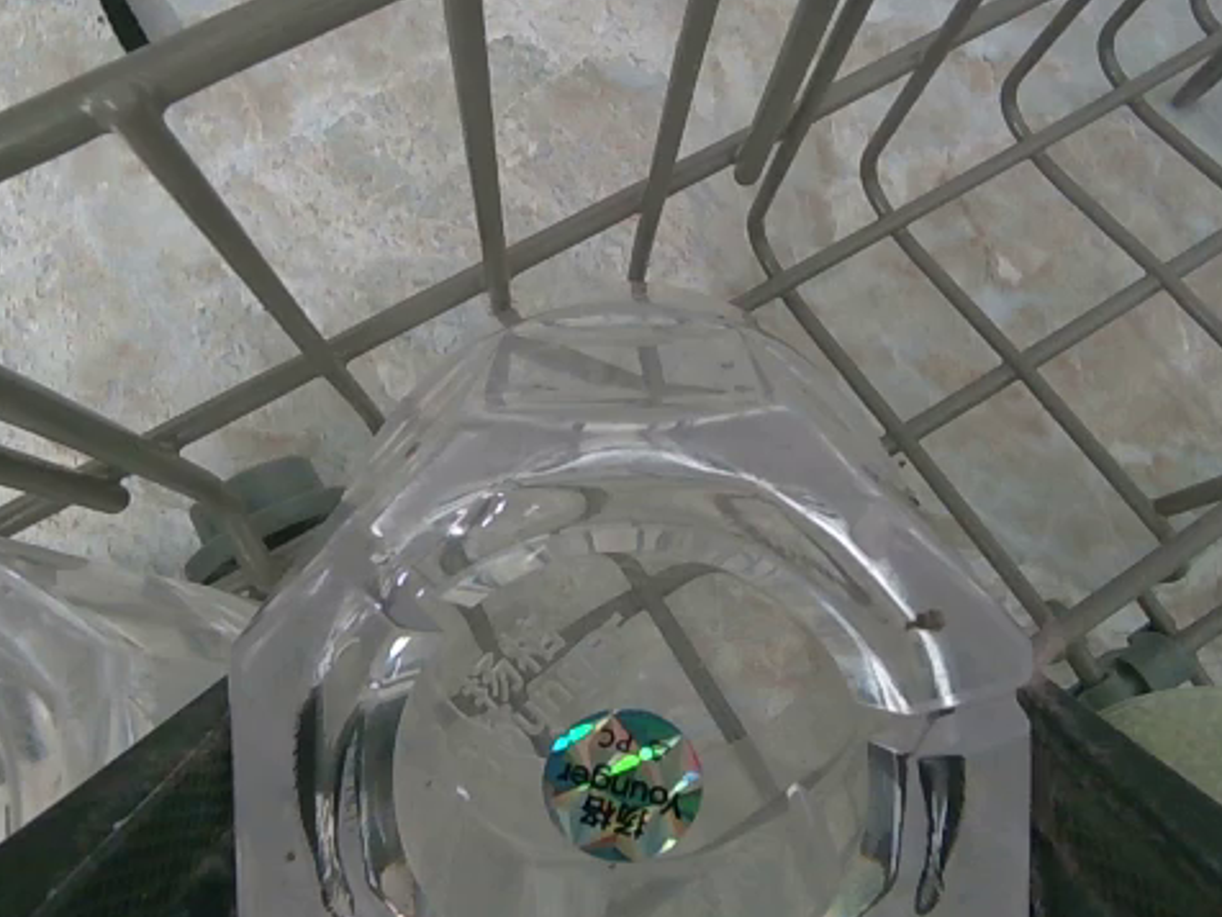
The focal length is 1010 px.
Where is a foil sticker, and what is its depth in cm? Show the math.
Position in the image: (619, 771)
Opposite edges: (542, 786), (702, 786)
Apparent span = 702 - 542 = 160 px
Actual span ~ 1.4 cm
Distance from the camera = focal length * actual span / apparent span = 1010 * 1.4 / 160 = 8.8 cm
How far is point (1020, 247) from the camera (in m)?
0.258
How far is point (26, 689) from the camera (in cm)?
9.3
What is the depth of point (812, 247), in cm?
25.4
